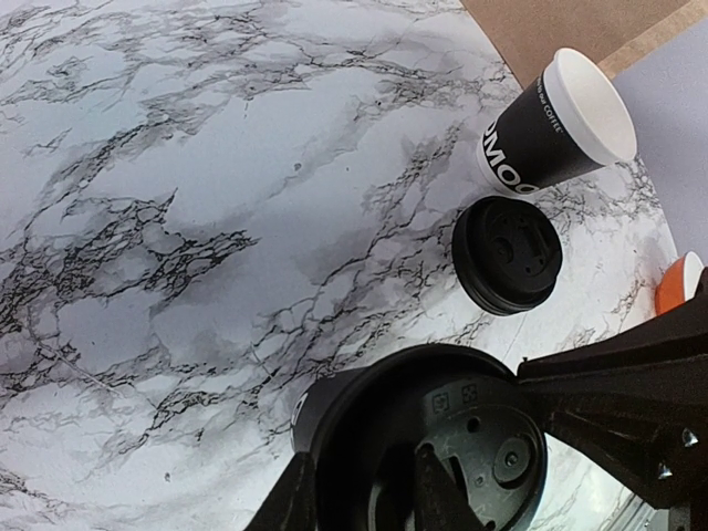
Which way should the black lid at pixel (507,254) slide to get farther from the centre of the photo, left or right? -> right
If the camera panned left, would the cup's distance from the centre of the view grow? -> yes
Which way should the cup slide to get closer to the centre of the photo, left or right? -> left
